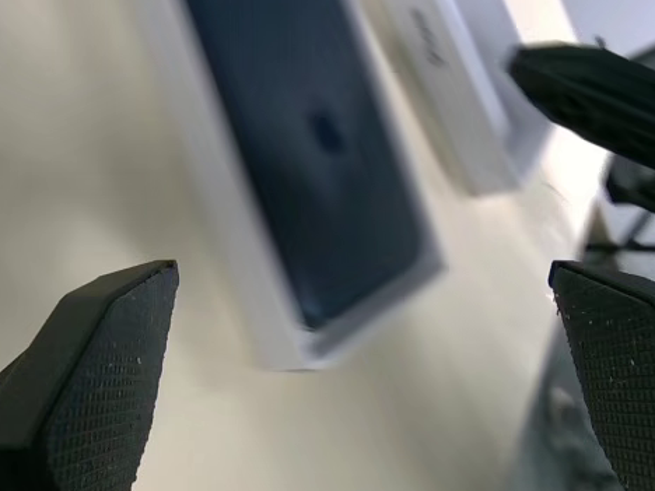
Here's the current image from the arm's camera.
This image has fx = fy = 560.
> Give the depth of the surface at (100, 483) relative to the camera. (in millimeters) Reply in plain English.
Relative to the camera, the surface at (100, 483) sits at a depth of 68 mm.
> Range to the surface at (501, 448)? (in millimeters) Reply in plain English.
In this image, the depth of the surface at (501, 448) is roughly 279 mm.
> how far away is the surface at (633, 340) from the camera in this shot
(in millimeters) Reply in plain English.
Relative to the camera, the surface at (633, 340) sits at a depth of 78 mm.
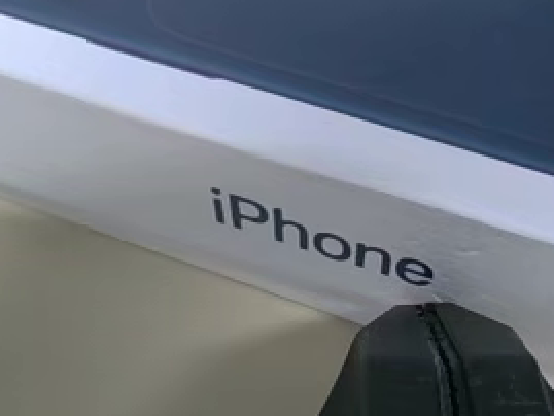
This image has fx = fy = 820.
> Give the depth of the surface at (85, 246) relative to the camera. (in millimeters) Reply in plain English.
Relative to the camera, the surface at (85, 246) sits at a depth of 118 mm.
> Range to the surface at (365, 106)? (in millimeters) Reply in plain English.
In this image, the depth of the surface at (365, 106) is roughly 88 mm.
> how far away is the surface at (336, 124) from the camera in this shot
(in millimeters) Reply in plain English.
Relative to the camera, the surface at (336, 124) sits at a depth of 87 mm.
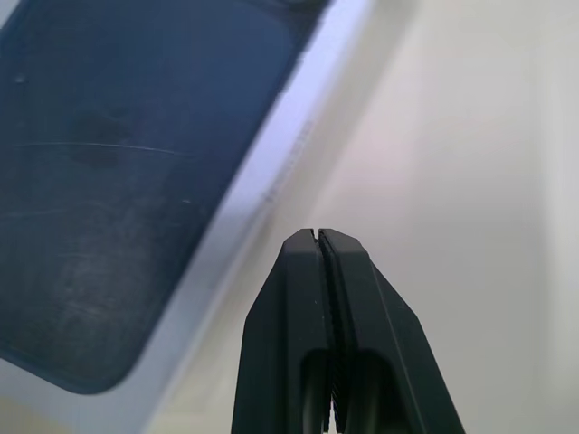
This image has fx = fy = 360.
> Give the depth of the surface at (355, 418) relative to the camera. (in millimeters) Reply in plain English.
Relative to the camera, the surface at (355, 418) sits at a depth of 62 mm.
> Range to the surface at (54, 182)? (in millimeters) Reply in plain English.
In this image, the depth of the surface at (54, 182) is roughly 98 mm.
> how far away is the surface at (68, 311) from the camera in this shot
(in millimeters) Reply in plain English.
Relative to the camera, the surface at (68, 311) sits at a depth of 88 mm.
